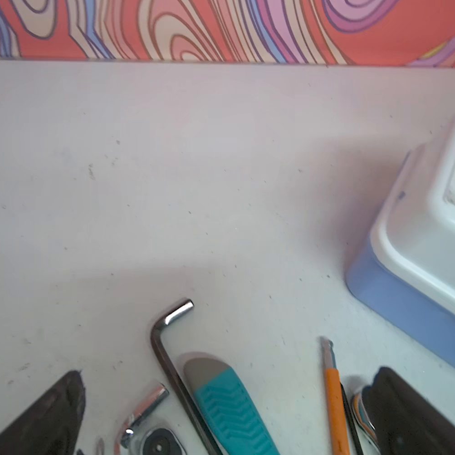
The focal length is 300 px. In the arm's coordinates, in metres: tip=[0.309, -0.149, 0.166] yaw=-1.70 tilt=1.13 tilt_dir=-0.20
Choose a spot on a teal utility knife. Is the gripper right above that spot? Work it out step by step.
Teal utility knife: pixel (235, 419)
Going straight down, the gripper lands at: (193, 436)
Error right in the picture ≈ 0.028 m
Error up in the picture ≈ 0.008 m
Picture right, in the arm's axes = (cos(yaw), sin(yaw)) = (cos(-1.70), sin(-1.70)) = (-0.129, -0.992)
Picture up, in the arm's axes = (-sin(yaw), cos(yaw)) = (0.992, -0.129)
Move = error right × picture right + error up × picture up = 0.028 × (-0.129, -0.992) + 0.008 × (0.992, -0.129) = (0.004, -0.029) m
New position = tip + move = (0.309, -0.149) + (0.004, -0.029) = (0.313, -0.178) m
Length of the move = √(0.004² + (-0.029)²) = 0.029 m
Lined up (within 0.02 m)? 0.029 ≥ 0.02, so no
